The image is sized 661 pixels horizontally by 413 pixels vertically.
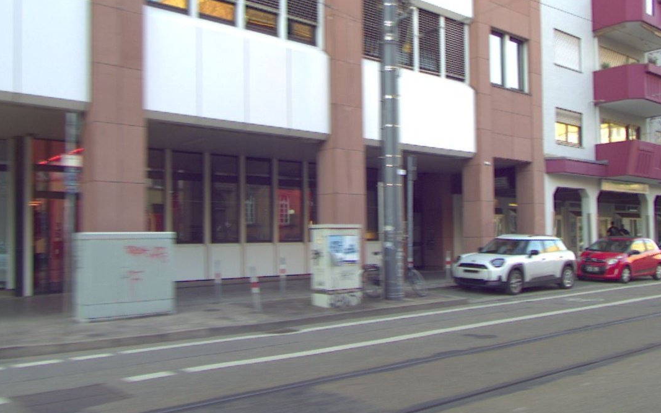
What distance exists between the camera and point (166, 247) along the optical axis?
37.7 feet

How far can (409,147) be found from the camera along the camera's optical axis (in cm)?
1760

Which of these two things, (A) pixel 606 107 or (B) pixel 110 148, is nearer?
(B) pixel 110 148

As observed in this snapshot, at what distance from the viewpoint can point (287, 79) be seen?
575 inches

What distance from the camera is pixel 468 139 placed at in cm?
1926

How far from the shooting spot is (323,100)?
15307mm

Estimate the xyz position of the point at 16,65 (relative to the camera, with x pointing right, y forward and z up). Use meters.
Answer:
(-5.56, 10.65, 2.40)

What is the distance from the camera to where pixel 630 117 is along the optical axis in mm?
26455

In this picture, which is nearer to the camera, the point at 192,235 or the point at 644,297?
the point at 644,297

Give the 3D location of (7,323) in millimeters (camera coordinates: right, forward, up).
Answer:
(-5402, 10004, -1884)

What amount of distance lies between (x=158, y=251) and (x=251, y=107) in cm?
416

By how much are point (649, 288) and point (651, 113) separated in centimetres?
1251

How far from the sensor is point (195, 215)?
21551 millimetres

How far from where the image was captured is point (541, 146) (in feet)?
71.4

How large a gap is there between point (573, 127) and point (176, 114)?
16.7 meters

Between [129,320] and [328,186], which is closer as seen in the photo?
[129,320]

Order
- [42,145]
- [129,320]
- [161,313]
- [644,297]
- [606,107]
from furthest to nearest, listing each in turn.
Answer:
[606,107], [42,145], [644,297], [161,313], [129,320]

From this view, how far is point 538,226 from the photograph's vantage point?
2142 cm

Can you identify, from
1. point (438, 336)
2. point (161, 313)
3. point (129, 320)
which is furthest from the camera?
point (161, 313)

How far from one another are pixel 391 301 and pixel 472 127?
26.1ft

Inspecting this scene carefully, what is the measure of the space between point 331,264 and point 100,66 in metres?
5.89

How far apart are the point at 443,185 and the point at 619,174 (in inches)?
272

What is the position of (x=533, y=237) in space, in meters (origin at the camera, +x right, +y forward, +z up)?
(5.72, 17.43, -0.84)
